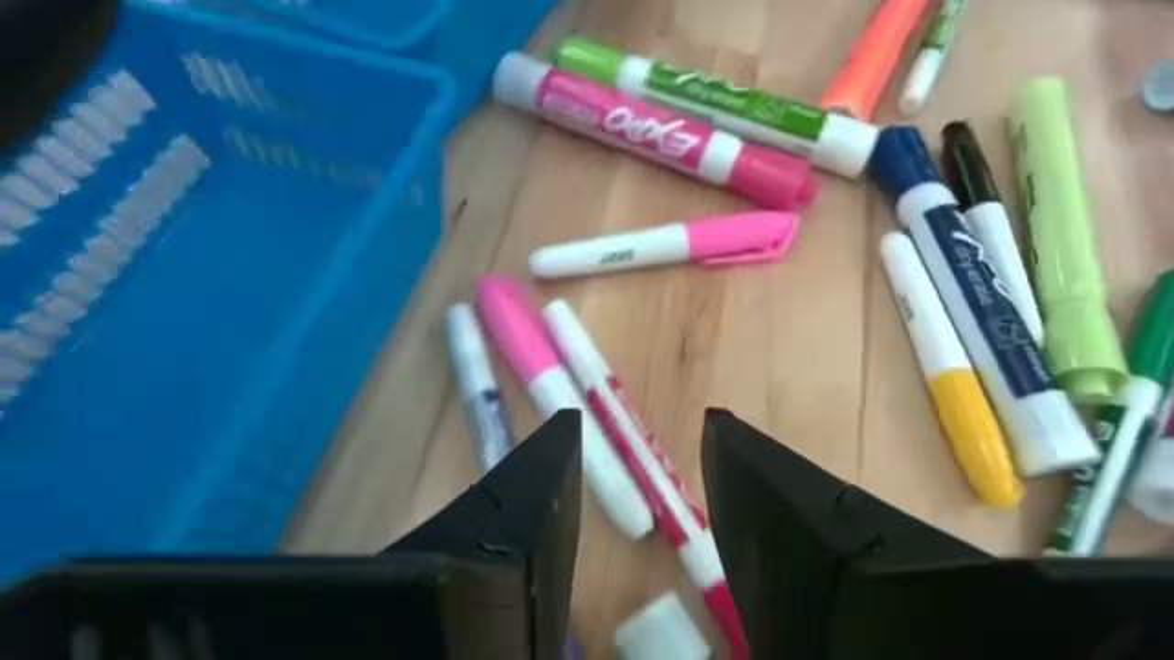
Prompt: Seen from the wrist camera, is moving the pink cap near (516, 329) toward the pink-capped white marker near (736, 239) a move to the right or to the left?
Response: Right

Prompt: Is the pink cap near (516, 329) down or up from the pink-and-white marker near (576, 103), going by the image?
Response: Down

Prompt: The pink-and-white marker near (576, 103) narrower than 0.04 meters?
Response: Yes

Prompt: Hey, the place where the pink-and-white marker near (576, 103) is: how would the pink-capped white marker near (736, 239) have to move to get there, in the camera's left/right, up/down and forward/back?
Response: Left 0.052 meters; up 0.052 meters; forward 0.020 meters

